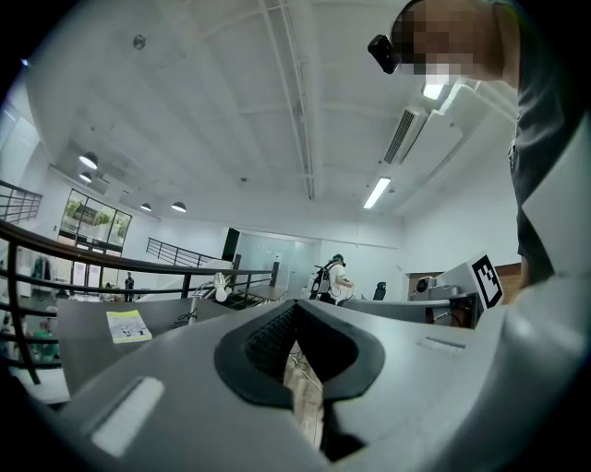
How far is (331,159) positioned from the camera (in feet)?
9.010

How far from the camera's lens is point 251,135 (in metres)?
2.536

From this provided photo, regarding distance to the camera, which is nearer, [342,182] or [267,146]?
[267,146]

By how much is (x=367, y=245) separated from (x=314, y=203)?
208.2 cm

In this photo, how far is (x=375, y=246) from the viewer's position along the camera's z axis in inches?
147.51

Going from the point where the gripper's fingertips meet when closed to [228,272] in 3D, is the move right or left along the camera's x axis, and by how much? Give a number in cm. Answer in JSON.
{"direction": "left", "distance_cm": 96.8}

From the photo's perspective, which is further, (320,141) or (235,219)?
(235,219)

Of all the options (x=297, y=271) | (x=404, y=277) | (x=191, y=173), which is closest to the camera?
(x=404, y=277)

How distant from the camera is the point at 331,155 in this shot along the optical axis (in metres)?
2.657

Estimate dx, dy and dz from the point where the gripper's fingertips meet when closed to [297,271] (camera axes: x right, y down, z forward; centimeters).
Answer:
(9.4, 162.3, 562.3)

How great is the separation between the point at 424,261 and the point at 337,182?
3029 mm

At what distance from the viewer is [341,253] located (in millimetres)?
3909

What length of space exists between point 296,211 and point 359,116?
3.088 meters

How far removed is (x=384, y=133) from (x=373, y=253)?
10.096ft

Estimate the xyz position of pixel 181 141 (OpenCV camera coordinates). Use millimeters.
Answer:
(-2966, -2362, 2641)

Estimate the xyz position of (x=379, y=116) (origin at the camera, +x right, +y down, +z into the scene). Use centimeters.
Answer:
(127.6, -174.5, 155.0)

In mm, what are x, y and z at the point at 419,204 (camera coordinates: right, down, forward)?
(3376, -753, 3017)

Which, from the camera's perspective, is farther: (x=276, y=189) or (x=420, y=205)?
(x=276, y=189)

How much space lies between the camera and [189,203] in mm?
5158

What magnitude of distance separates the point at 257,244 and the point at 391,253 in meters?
5.164

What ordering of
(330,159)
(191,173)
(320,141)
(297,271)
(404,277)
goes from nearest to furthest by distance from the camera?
(320,141) < (330,159) < (404,277) < (191,173) < (297,271)

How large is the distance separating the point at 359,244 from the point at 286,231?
222.1cm

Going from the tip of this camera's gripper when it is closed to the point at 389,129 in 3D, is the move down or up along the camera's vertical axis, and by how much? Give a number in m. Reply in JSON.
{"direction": "up", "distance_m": 1.711}

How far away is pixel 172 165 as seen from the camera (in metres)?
3.458

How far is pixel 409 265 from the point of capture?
3204 millimetres

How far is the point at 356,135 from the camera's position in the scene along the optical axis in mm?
2020

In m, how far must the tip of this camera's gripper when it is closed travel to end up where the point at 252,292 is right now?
2.434
